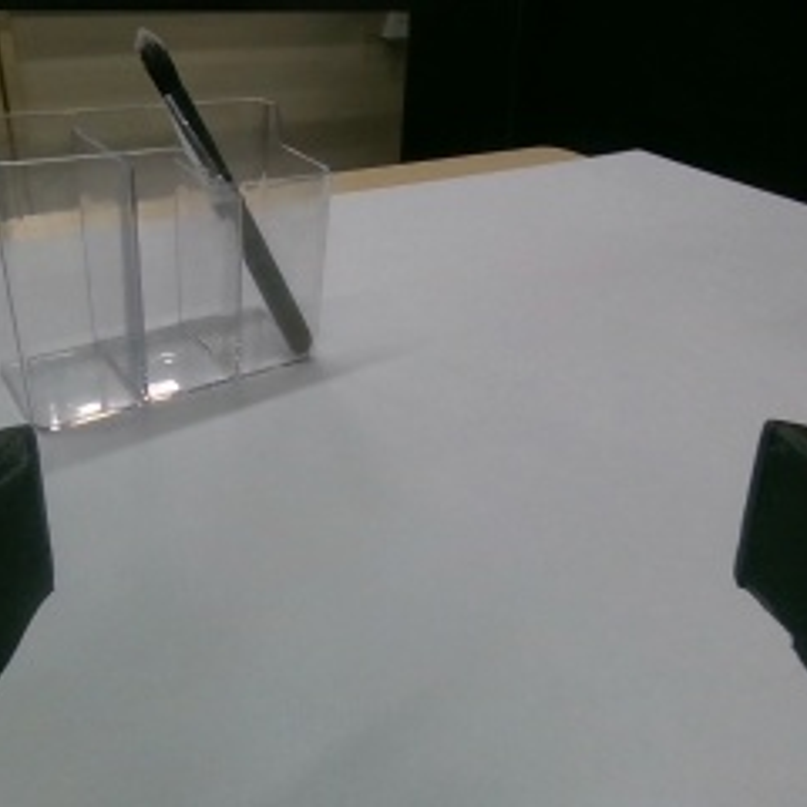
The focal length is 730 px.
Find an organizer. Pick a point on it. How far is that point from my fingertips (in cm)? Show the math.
Where the fingertips would meet: at (382, 452), depth ≈ 11.4 cm
Organizer: at (119, 240), depth ≈ 24.8 cm
Ahead = object depth - fingertip depth = 24.8 - 11.4 = 13.4 cm
Right of the fingertips ≈ -7.8 cm
Down from the fingertips ≈ -6.3 cm
Distance = sqrt(ahead^2 + right^2 + down^2) = sqrt(13.4^2 + (-7.8)^2 + (-6.3)^2) = 16.7 cm
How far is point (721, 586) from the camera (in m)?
0.233
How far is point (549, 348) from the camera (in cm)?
35.7
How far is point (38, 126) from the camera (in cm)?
26.8
